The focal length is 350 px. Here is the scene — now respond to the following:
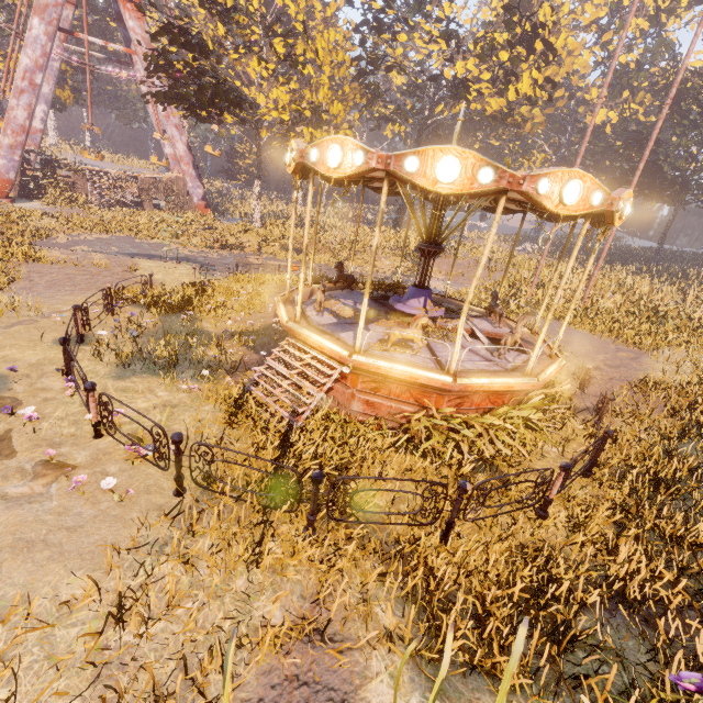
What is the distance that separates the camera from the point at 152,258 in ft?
64.0

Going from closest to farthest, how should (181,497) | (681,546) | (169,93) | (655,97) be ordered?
(181,497)
(681,546)
(169,93)
(655,97)

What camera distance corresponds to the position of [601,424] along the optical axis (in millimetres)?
8586

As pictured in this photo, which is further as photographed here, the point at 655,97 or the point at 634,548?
the point at 655,97

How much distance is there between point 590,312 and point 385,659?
1560 cm

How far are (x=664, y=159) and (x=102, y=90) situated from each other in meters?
94.8

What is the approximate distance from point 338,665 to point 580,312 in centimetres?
1559

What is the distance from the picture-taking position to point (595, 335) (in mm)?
13312

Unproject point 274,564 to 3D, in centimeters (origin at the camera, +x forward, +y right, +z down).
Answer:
(442, -97, 267)

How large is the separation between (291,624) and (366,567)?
122 centimetres

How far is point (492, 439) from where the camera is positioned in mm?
7668

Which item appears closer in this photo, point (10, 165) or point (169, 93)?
point (169, 93)

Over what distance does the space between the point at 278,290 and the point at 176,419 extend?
8.28m

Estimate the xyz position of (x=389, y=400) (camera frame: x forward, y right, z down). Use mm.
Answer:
(7613, 821, 1059)

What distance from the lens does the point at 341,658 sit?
11.7ft

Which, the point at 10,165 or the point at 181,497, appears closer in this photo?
the point at 181,497

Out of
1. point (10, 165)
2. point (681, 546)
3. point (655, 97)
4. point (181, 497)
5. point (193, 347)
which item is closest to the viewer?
point (181, 497)

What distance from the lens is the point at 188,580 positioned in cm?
404

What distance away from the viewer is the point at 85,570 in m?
3.97

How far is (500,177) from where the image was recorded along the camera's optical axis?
5309 mm

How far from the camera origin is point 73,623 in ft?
11.6

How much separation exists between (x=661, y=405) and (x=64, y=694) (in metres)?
12.3

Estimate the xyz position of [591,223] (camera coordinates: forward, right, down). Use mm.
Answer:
(8852, 6044, -3223)
